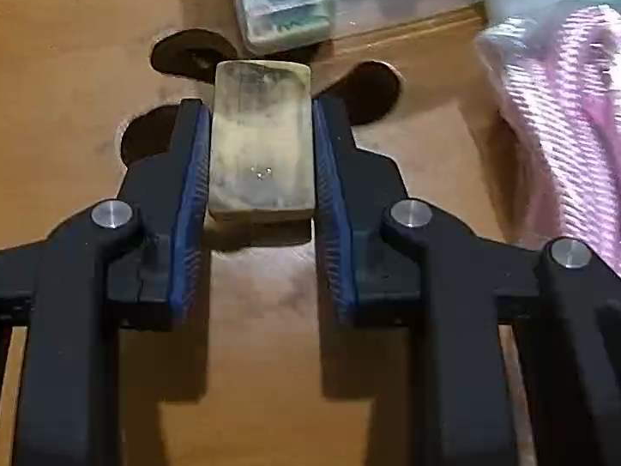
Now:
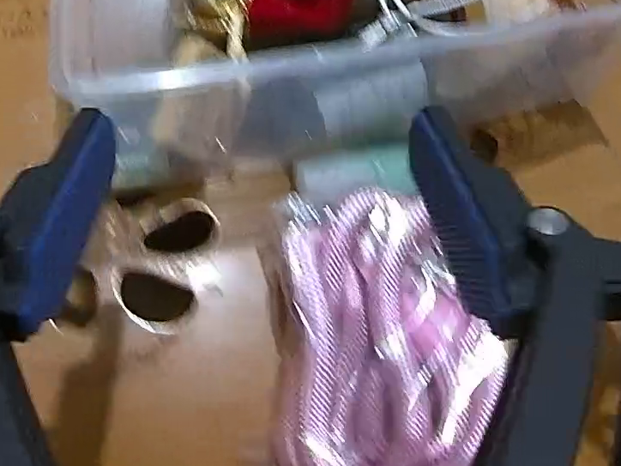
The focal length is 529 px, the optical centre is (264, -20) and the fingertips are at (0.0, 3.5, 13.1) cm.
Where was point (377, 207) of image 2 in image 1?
[607, 14]
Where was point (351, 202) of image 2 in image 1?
[573, 11]
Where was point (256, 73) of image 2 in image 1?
out of view
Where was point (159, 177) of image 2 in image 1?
[320, 21]
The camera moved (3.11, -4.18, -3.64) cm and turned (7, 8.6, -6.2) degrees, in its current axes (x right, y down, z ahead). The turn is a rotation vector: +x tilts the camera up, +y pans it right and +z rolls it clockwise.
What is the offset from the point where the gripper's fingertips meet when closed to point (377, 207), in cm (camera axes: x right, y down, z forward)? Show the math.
In image 1: (607, 14)
Lens distortion: too large to triangulate
Depth ≈ 16.8 cm
Right of the camera ≈ 3.9 cm
Down from the camera ≈ 7.9 cm
Offset = (right, down, depth) − fingertips = (3.9, 7.9, 16.8) − (0.0, 3.5, 13.1) = (3.9, 4.4, 3.7) cm
Between the fingers? no
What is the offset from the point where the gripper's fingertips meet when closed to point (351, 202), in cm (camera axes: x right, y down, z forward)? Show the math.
In image 1: (573, 11)
Lens distortion: too large to triangulate
Depth ≈ 16.8 cm
Right of the camera ≈ 3.0 cm
Down from the camera ≈ 7.6 cm
Offset = (right, down, depth) − fingertips = (3.0, 7.6, 16.8) − (0.0, 3.5, 13.1) = (3.0, 4.1, 3.7) cm
Between the fingers? no
